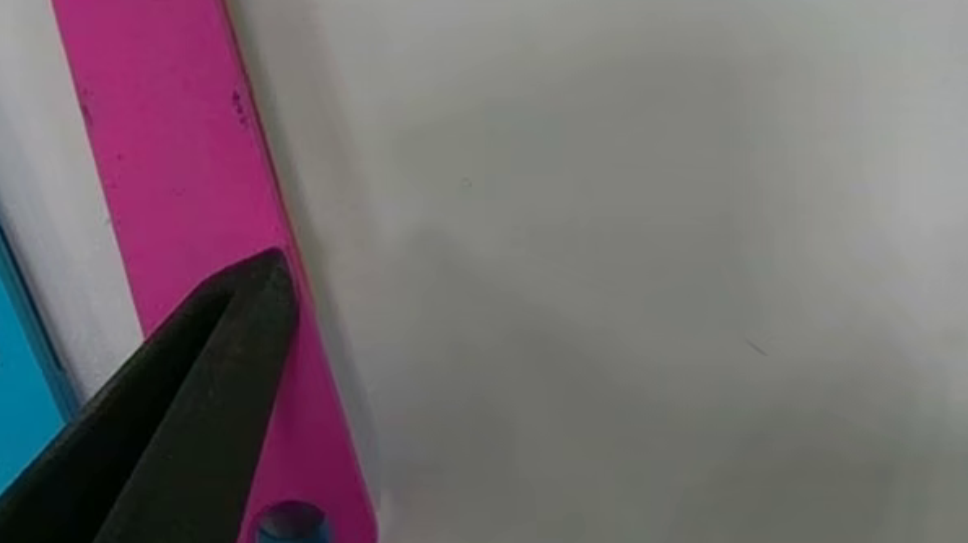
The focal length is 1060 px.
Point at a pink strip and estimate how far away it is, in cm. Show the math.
Position in the image: (155, 62)
Edge pixels: (102, 185), (265, 138)
Apparent size = √((265 - 102)² + (185 - 138)²) = 170 px
Actual size ≈ 2.1 cm
Depth = focal length × actual size / apparent size = 1060 × 2.1 / 170 = 13.1 cm
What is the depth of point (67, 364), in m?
0.136
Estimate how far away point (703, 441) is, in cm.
14.4
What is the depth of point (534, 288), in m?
0.145
